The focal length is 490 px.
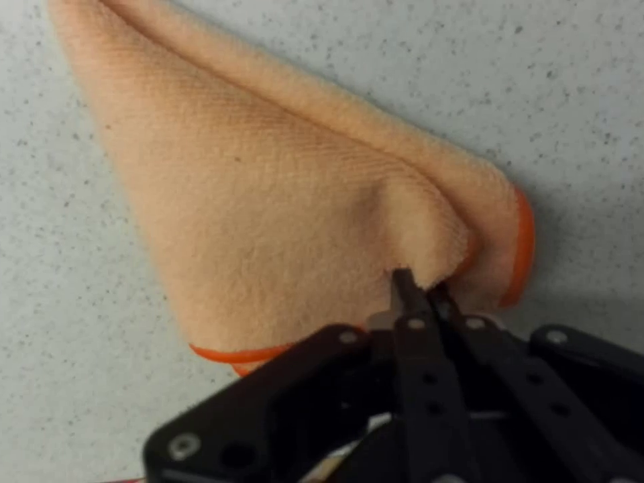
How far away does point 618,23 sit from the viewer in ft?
0.52

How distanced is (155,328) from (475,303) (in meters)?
0.14

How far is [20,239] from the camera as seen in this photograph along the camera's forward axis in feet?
0.68

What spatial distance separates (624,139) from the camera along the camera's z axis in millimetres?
171

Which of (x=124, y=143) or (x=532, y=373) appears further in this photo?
(x=124, y=143)

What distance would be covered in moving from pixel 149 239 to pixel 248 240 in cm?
4.2

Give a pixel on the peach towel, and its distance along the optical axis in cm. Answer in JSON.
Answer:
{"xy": [239, 215], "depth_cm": 17.2}

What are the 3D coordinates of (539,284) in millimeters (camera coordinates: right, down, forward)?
(85, 17, 192)

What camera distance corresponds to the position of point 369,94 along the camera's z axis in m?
0.17

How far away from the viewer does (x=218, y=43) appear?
166mm

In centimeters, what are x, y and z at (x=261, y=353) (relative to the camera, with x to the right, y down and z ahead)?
(-2.3, 4.3, 19.0)

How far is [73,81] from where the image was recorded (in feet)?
0.59

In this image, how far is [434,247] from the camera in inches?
6.67

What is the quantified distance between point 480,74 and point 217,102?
0.293ft

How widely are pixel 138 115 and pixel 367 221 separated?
85 mm

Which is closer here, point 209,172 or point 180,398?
point 209,172

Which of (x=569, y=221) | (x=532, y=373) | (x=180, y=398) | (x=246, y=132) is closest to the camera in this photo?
(x=532, y=373)

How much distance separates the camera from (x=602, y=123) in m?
0.17
